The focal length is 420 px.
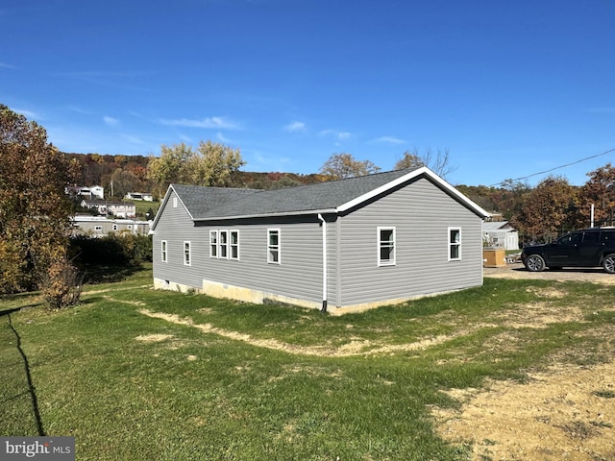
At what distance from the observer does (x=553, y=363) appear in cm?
695

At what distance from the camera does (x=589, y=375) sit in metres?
6.22

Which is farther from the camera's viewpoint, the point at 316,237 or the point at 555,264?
the point at 555,264

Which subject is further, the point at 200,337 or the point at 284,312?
the point at 284,312

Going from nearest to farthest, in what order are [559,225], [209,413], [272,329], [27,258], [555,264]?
[209,413], [272,329], [555,264], [27,258], [559,225]

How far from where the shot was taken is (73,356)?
8.83 meters

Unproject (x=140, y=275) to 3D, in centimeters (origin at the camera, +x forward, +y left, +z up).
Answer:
(3375, 1325, -355)

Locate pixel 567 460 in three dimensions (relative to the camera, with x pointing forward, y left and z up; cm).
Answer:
(393, -240, -213)

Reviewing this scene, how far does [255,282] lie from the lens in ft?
53.0

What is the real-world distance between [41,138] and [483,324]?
29.4m

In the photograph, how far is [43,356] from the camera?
914cm

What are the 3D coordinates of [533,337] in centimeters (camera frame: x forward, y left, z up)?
(899, -479, -227)

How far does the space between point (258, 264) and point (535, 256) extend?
1309 cm

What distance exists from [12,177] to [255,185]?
1760 inches

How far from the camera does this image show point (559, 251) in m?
18.6

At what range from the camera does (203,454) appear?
4336 mm

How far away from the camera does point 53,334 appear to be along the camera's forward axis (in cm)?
1184

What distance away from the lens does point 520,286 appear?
1490 centimetres

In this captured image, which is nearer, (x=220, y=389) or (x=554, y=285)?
(x=220, y=389)

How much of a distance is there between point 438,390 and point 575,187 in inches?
2389

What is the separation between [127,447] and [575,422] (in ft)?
16.1

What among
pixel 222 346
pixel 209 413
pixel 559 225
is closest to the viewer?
pixel 209 413

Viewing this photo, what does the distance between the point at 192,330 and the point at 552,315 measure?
9.52 metres
